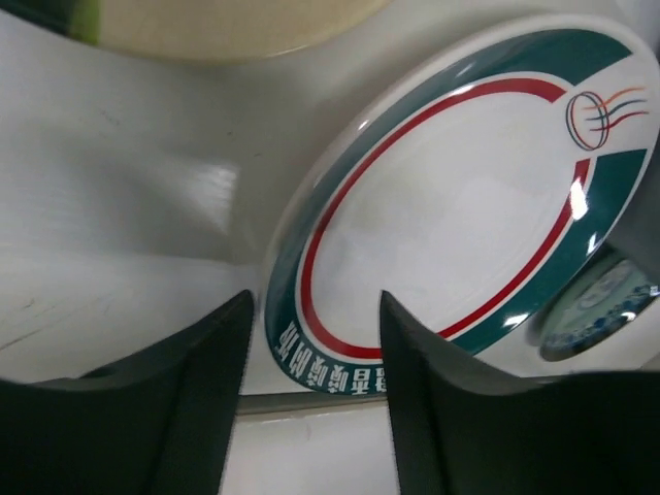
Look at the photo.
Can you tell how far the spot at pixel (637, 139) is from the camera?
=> Approximately 18.4 centimetres.
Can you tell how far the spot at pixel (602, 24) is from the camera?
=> Approximately 13.1 centimetres.
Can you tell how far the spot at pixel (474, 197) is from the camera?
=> Approximately 18.7 centimetres.
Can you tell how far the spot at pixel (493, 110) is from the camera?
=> Approximately 15.4 centimetres.
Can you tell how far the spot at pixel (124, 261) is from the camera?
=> Approximately 13.7 centimetres.
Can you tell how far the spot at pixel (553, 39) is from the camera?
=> Approximately 13.1 centimetres.
